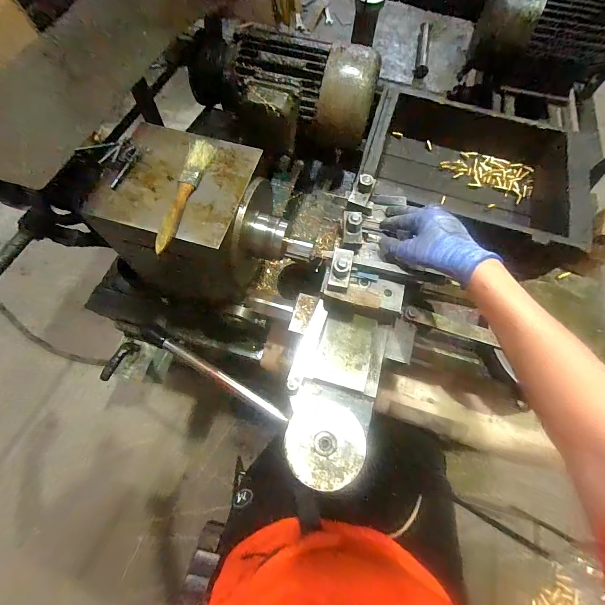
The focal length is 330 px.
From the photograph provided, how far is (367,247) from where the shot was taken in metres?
0.473

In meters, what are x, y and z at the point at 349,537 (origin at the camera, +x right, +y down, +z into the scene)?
(0.063, 0.314, 0.457)

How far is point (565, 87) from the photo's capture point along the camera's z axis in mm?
701

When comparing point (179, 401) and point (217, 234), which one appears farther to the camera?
point (179, 401)

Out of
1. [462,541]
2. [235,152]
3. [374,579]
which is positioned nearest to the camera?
[374,579]

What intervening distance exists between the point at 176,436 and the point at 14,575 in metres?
0.622

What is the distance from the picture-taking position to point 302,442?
1.337 feet

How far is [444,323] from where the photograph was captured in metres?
0.480

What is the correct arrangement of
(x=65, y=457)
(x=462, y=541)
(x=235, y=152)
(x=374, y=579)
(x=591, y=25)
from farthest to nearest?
(x=65, y=457) > (x=462, y=541) > (x=591, y=25) > (x=235, y=152) > (x=374, y=579)

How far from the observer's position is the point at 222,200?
14.85 inches

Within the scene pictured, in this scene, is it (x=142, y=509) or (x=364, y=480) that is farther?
(x=142, y=509)

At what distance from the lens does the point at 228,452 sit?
1.220 metres

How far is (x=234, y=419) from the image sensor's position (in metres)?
1.257

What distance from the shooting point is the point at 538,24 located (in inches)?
25.17

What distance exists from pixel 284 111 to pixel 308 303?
0.323 m

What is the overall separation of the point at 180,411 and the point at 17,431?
60.1 cm

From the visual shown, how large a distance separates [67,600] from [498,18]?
1940 millimetres

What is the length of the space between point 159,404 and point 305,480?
1.002m

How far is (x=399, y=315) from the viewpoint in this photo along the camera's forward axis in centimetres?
48.9

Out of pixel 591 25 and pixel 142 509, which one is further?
pixel 142 509

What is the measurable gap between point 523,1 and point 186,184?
2.521 ft

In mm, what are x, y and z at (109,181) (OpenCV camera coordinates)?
(-228, -143, 377)

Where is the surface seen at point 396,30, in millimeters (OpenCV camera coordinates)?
(243, -705, 812)
